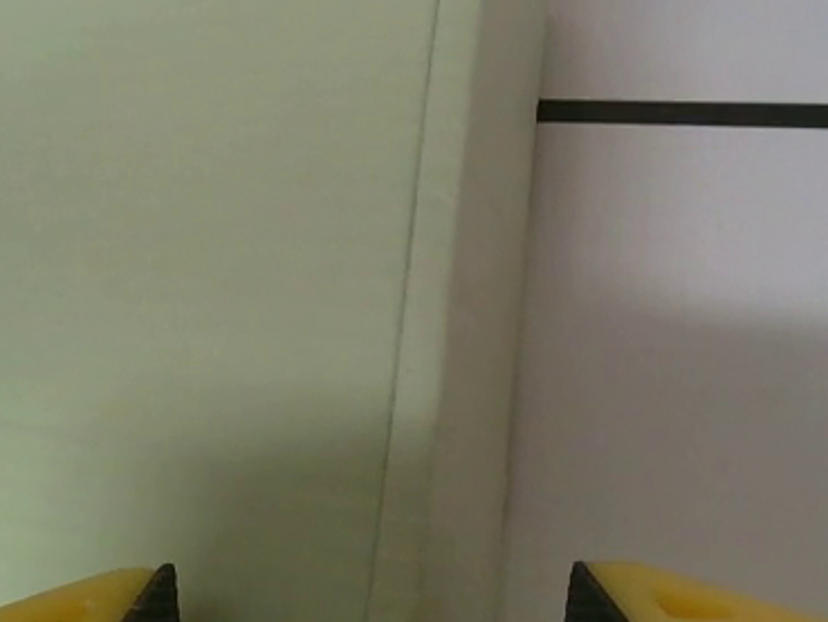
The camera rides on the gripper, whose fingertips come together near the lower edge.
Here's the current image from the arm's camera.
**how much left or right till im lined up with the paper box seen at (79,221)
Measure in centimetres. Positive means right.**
-3.7

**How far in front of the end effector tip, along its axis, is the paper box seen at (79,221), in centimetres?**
3.7

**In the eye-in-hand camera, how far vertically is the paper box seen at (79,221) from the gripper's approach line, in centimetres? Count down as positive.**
-2.9

